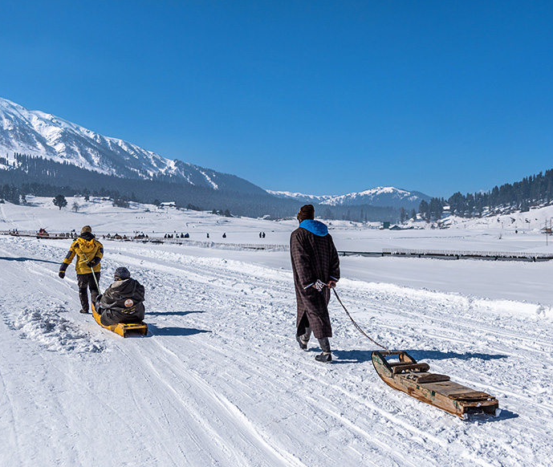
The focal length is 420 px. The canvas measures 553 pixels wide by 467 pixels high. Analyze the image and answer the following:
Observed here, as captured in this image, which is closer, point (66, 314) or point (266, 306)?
point (66, 314)

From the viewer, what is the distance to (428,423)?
374 cm

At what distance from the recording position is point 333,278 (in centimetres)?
571

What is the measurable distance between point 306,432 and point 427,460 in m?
0.99

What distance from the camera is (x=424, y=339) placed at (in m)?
6.95

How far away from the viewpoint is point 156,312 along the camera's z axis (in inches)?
359

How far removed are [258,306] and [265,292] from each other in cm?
240

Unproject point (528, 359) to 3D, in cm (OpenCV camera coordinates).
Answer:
(346, 174, 565)

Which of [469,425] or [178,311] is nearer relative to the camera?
[469,425]

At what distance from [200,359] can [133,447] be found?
2375 mm

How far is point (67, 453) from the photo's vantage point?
10.3ft

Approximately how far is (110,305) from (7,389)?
2.90m

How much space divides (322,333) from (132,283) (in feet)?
11.8

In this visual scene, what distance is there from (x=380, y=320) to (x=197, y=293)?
554 centimetres

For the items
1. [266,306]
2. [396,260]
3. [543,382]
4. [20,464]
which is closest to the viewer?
[20,464]

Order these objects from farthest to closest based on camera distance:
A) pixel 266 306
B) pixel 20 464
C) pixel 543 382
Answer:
pixel 266 306 > pixel 543 382 > pixel 20 464

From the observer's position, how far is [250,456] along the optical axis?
3.21m

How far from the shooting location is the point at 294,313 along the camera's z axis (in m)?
9.17

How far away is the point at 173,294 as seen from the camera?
11.7 m

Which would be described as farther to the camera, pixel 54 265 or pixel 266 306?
pixel 54 265

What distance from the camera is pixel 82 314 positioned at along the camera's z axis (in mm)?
8349

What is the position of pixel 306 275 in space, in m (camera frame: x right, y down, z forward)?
(0.40, 0.57, 5.55)

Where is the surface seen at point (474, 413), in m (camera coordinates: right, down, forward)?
(1.83, 1.67, 3.80)
